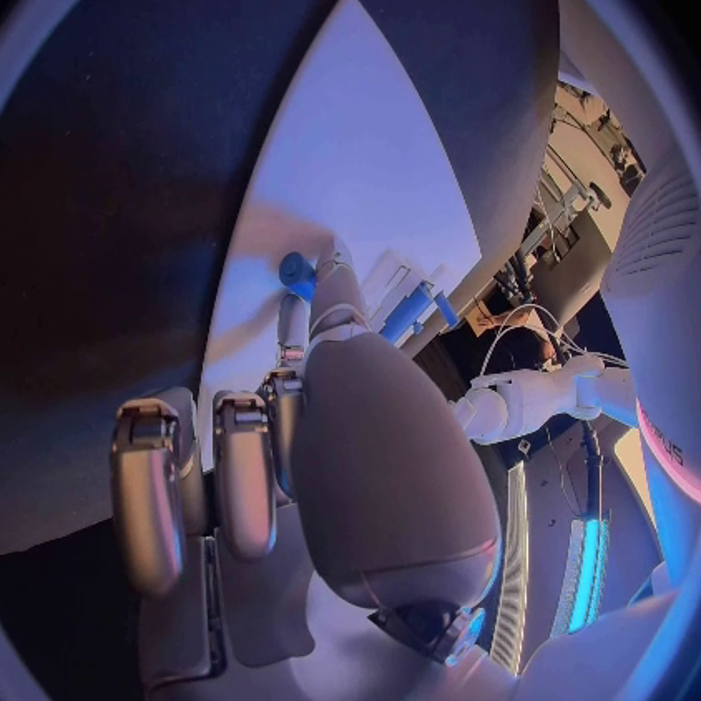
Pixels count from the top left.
For point (460, 254) and point (464, 223), whose distance to the camera is larger? Answer in JSON. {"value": "point (460, 254)"}
What is the distance between the camera and point (251, 303), in inches? Answer in JSON. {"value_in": 4.2}
When you look at this picture and think about how far things are from the camera, which would you say is nearer, point (364, 283) or point (288, 178)? Answer in JSON. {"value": "point (288, 178)"}
Measure how far point (464, 223) and point (165, 379) are from each other. Report lengths in inches. Answer in JSON. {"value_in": 10.5}
